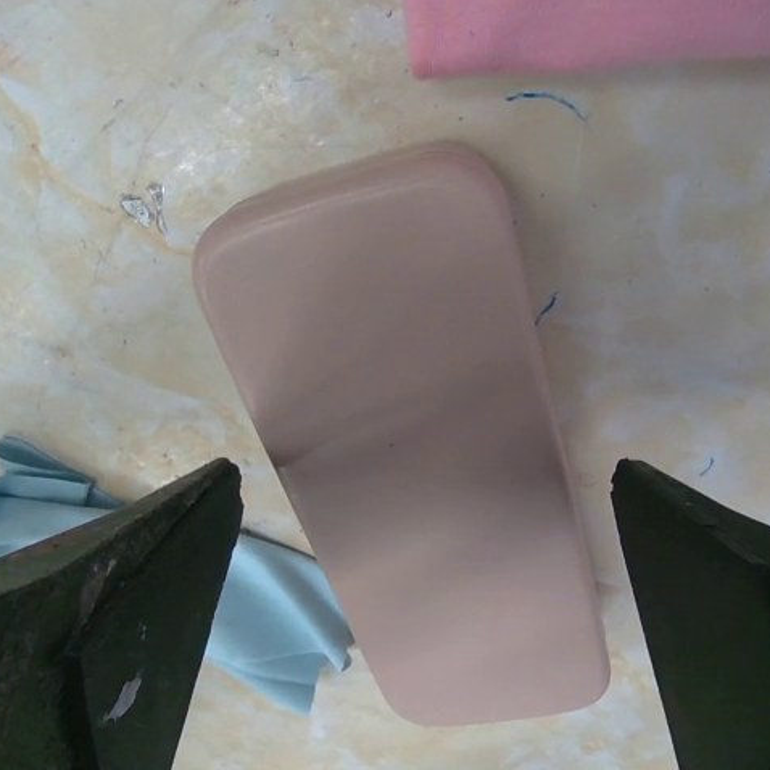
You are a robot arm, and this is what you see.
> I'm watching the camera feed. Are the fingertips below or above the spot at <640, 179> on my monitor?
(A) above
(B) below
(B) below
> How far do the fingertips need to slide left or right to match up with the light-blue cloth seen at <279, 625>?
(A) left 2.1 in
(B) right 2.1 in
(A) left 2.1 in
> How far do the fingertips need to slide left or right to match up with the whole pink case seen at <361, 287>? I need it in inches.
Left 0.5 in.
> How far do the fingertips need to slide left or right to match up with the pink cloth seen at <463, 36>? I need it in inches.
Right 0.3 in.
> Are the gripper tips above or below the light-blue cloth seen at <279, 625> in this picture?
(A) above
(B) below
(A) above
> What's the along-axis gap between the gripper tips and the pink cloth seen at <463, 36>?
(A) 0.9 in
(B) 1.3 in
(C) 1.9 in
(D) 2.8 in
(C) 1.9 in
